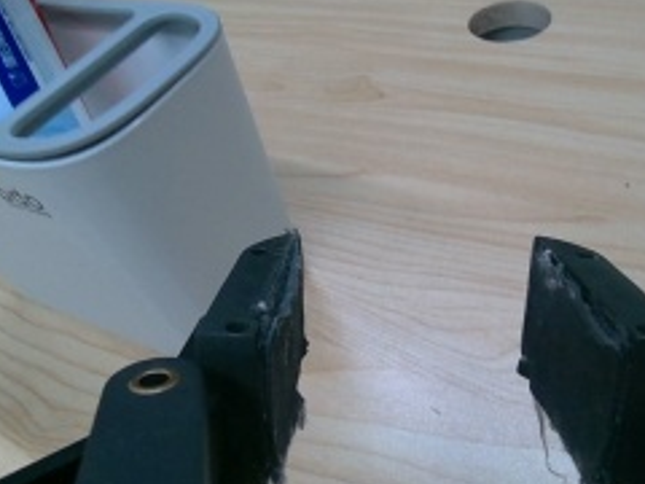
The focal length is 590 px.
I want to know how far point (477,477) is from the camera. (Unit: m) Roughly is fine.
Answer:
about 0.18 metres
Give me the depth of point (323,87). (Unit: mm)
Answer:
about 351 millimetres
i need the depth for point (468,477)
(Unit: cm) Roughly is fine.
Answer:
about 18 centimetres
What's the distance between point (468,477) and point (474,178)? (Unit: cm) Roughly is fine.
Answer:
about 14 centimetres
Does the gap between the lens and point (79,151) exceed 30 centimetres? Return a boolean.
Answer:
false
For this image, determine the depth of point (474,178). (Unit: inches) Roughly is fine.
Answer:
about 11 inches
